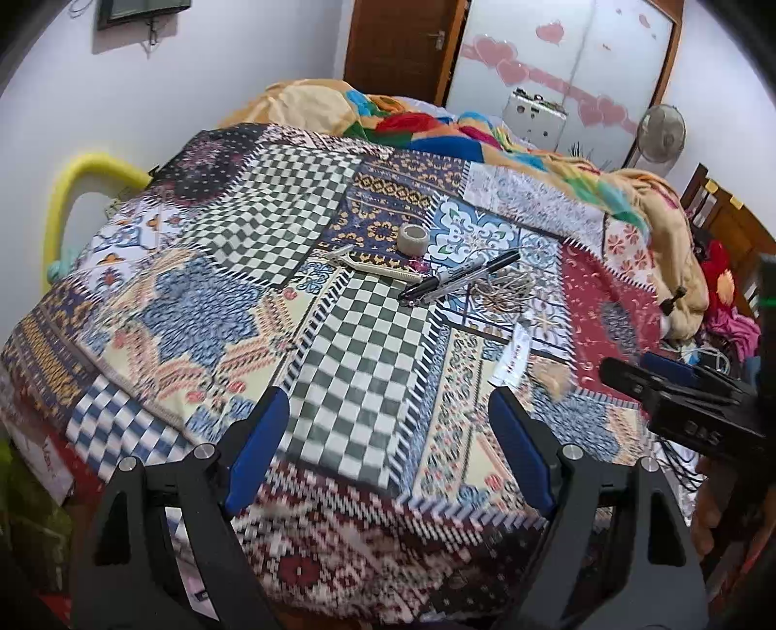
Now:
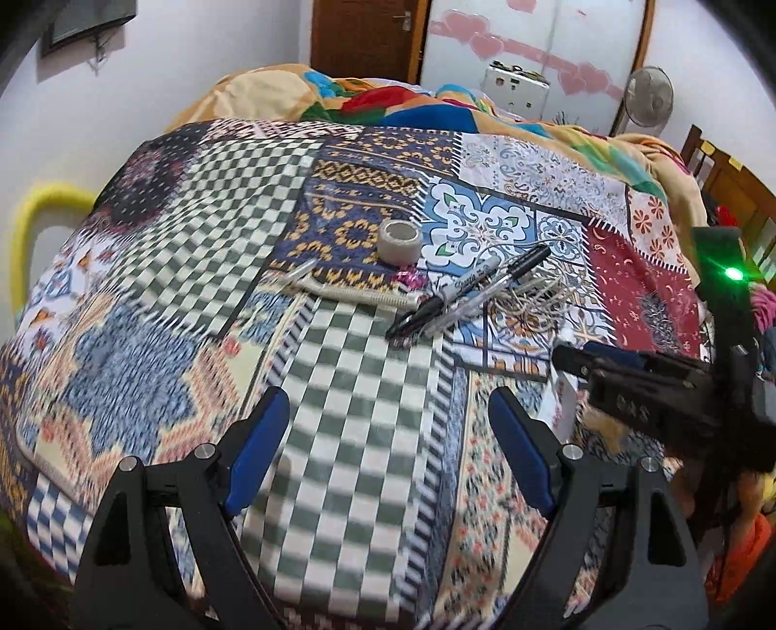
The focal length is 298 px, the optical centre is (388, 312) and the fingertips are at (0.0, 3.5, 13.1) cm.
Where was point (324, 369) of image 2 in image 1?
[355, 313]
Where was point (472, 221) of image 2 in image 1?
[468, 232]
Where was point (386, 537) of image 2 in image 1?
[385, 423]
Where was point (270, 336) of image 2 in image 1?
[319, 289]
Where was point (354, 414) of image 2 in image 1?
[372, 341]
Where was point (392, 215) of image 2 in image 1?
[410, 221]
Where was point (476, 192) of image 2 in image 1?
[475, 210]
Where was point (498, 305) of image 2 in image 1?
[478, 289]
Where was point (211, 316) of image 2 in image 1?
[273, 273]
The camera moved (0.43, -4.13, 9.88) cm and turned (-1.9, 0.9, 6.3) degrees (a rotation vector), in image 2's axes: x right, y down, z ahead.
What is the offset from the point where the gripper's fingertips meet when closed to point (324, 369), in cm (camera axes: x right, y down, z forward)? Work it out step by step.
Same point in image 1: (355, 313)
Lens distortion: small
Without the rotation = (355, 313) rotated by (1.9, -0.9, -6.3) degrees = (350, 307)
Disparity in y = 307 - 369 = -62 px
Pixels from centre = 307 - 312 = -5 px
Depth = (focal length * move down - pixels from centre * move ahead) / disparity = (298 * (-4.13) - (-5) * 9.88) / (-62) = (-1230.74 - (-49.4)) / (-62) = -1181.34 / (-62) = 19.1 cm
Right of the camera = (x - centre x) * depth / focal length = (324 - 388) * 19.1 / 298 = -4.1 cm
Down from the camera = (y - centre y) * depth / focal length = (369 - 312) * 19.1 / 298 = 3.7 cm
From the fingertips = (right, down, depth) - fingertips = (-4.1, 3.7, 19.1) - (0.0, 3.5, 13.1) = (-4.1, 0.2, 6.0) cm
If I closed now, would that point be between the fingertips? no
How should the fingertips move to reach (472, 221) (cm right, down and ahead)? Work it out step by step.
Same point in image 1: (468, 232)
Lens distortion: small
Without the rotation = (468, 232) rotated by (1.9, -0.9, -6.3) degrees = (454, 214)
Disparity in x = 454 - 472 = -18 px
Pixels from centre = 454 - 388 = 66 px
Depth = (focal length * move right - pixels from centre * move ahead) / disparity = (298 * 0.43 - 66 * 9.88) / (-18) = (128.14 - 652.08) / (-18) = -523.94 / (-18) = 29.1 cm
Right of the camera ~ 8.7 cm
Down from the camera ~ -9.4 cm
From the fingertips = (right, down, depth) - fingertips = (8.7, -9.4, 29.1) - (0.0, 3.5, 13.1) = (8.7, -12.9, 16.0) cm
If I closed now, would that point be between the fingertips? no
